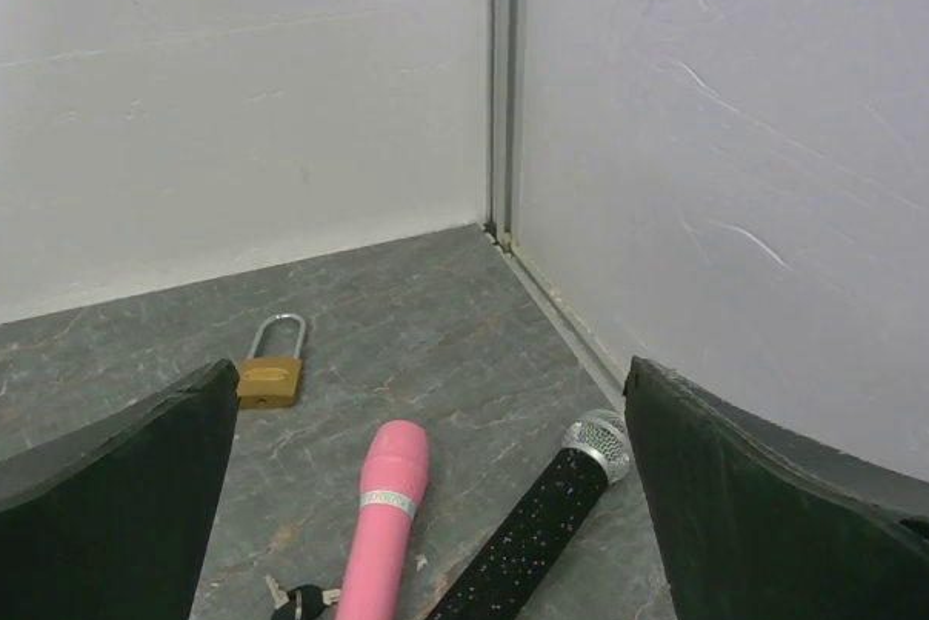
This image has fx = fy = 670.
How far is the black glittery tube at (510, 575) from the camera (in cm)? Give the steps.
Physical size: about 3.7 cm
Opposite edges: (480, 551), (532, 593)
Size in the image = sqrt((532 - 480)^2 + (593 - 551)^2) = 67 px
Distance from the camera = focal length * physical size / size in the image = 670 * 3.7 / 67 = 37.0 cm
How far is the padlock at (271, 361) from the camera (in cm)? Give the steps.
Physical size: about 4.9 cm
Opposite edges: (247, 358), (302, 365)
Size in the image = sqrt((302 - 247)^2 + (365 - 358)^2) = 55 px
Distance from the camera = focal length * physical size / size in the image = 670 * 4.9 / 55 = 59.7 cm
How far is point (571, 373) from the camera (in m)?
0.559
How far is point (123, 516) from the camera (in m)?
0.096
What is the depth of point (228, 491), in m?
0.478
